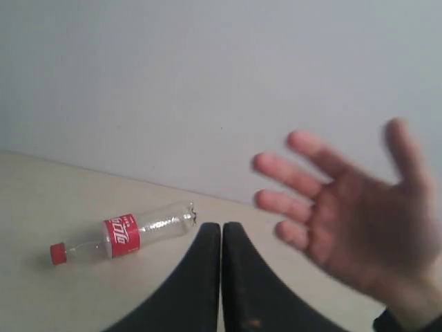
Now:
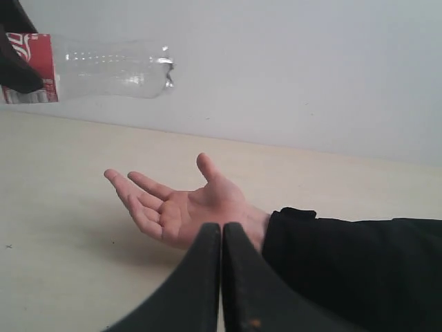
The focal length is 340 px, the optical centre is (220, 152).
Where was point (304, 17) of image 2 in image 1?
[365, 102]
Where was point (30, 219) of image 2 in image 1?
[87, 299]
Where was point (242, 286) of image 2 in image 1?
on the gripper
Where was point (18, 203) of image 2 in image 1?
[78, 278]
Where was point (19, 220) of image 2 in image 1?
[78, 299]
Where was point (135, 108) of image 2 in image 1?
[189, 173]
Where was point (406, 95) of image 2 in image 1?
out of view
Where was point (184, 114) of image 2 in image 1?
[236, 182]
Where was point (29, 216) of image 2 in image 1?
[86, 295]
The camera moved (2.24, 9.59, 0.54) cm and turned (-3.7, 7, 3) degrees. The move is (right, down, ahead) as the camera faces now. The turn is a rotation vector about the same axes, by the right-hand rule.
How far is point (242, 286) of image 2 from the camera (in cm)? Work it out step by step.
Same point in image 1: it moves with the camera, so can't triangulate
Depth ≈ 7.8 cm
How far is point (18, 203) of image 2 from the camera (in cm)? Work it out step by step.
Same point in image 1: (78, 278)
Lens distortion: small
Without the rotation = (78, 278) rotated by (3.7, -7, -3) degrees = (37, 269)
Shift in y = 269 - 203 = 66 px
Pixels from centre = 269 - 152 = 117 px
Depth = (focal length × move down - pixels from centre × move ahead) / shift = (340 × 9.59 - 117 × 0.54) / 66 = (3260.6 - 63.18) / 66 = 3197.42 / 66 = 48.4 cm
